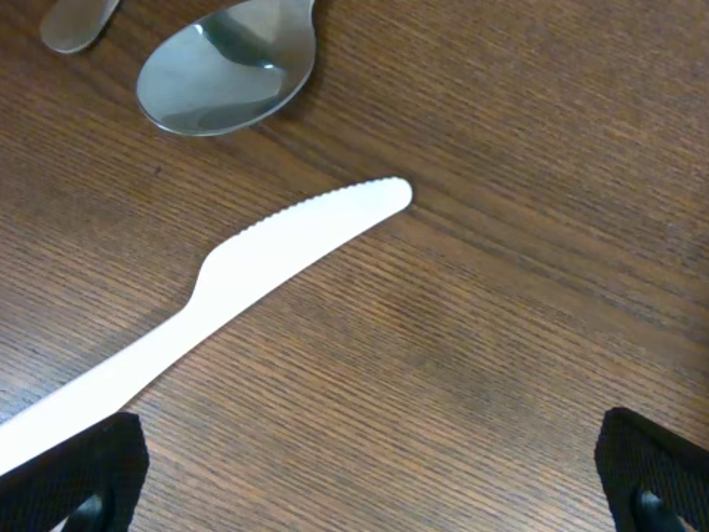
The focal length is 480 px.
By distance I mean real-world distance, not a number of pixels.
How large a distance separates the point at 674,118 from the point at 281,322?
15.2 centimetres

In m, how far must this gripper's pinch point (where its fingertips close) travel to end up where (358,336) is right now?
0.067

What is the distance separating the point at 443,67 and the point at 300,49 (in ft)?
0.162

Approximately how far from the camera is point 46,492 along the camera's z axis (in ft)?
0.229

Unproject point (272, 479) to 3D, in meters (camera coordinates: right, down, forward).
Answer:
(-0.027, 0.071, 0.160)

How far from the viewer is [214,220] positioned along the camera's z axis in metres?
0.166

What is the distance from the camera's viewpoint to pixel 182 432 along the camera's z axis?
162 millimetres

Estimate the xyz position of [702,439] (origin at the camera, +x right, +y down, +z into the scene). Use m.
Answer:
(0.116, 0.058, 0.152)

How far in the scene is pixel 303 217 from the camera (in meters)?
0.162

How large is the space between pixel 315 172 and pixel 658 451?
0.127m

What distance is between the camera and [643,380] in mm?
155

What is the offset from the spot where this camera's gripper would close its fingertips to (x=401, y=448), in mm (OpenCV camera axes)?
(12, 26, 63)

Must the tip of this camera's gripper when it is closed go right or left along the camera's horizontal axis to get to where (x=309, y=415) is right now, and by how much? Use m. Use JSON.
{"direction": "left", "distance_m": 0.018}

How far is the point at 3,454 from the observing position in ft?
0.537

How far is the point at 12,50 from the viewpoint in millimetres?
174

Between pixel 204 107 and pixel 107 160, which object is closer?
pixel 204 107

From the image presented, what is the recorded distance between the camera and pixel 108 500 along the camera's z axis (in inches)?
3.36

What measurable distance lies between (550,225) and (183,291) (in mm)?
126

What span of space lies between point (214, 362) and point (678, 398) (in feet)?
0.510

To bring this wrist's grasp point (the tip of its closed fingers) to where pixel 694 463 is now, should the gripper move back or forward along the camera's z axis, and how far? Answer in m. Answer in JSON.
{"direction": "back", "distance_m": 0.028}

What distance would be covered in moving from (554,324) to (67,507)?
0.140 meters

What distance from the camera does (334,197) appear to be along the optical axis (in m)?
0.162

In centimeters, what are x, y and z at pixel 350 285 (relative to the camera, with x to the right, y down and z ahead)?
(-0.1, 0.7, 16.2)
